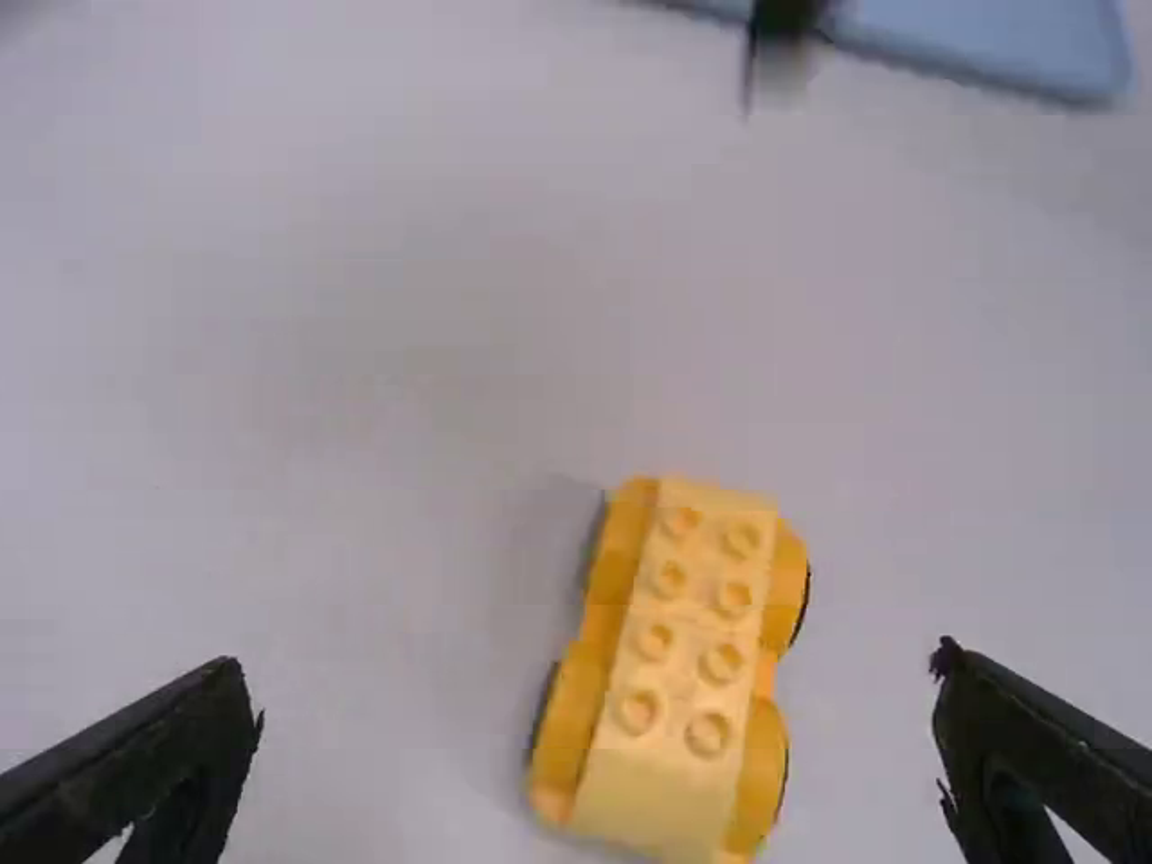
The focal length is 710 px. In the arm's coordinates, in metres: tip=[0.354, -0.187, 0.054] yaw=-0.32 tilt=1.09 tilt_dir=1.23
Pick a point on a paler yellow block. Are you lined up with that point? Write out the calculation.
Paler yellow block: pixel (661, 738)
Going straight down, the gripper lands at: (583, 780)
Error right in the picture ≈ 0.016 m
Error up in the picture ≈ 0.007 m
Picture right, in the arm's axes = (cos(yaw), sin(yaw)) = (cos(-0.32), sin(-0.32)) = (0.949, -0.315)
Picture up, in the arm's axes = (-sin(yaw), cos(yaw)) = (0.315, 0.949)
Move = error right × picture right + error up × picture up = 0.016 × (0.949, -0.315) + 0.007 × (0.315, 0.949) = (0.017, 0.002) m
Goal = tip + move = (0.354, -0.187) + (0.017, 0.002) = (0.371, -0.185) m
Distance to move = √(0.017² + 0.002²) = 0.017 m
Lined up (within 0.02 m)? 0.017 < 0.02, so yes
